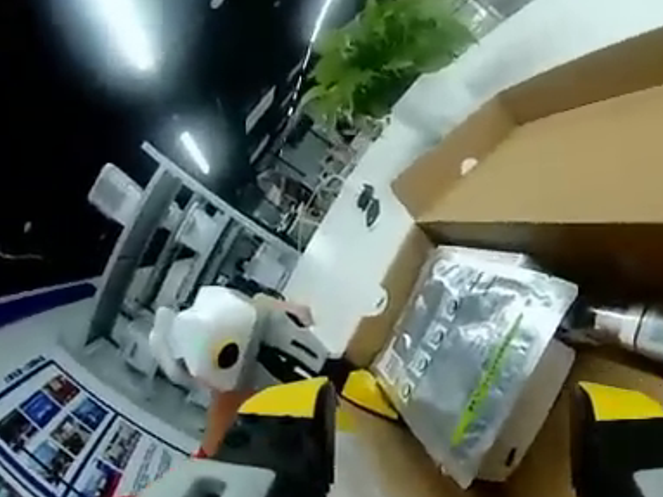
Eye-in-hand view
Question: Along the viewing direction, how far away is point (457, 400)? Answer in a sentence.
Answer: Point (457, 400) sits about 7.3 in away.

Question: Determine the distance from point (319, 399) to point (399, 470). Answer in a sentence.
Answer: I get 4.3 in.

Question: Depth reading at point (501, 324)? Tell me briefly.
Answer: Estimated at 7.1 in.

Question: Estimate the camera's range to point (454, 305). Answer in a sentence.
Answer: It's roughly 8.9 in from the lens.

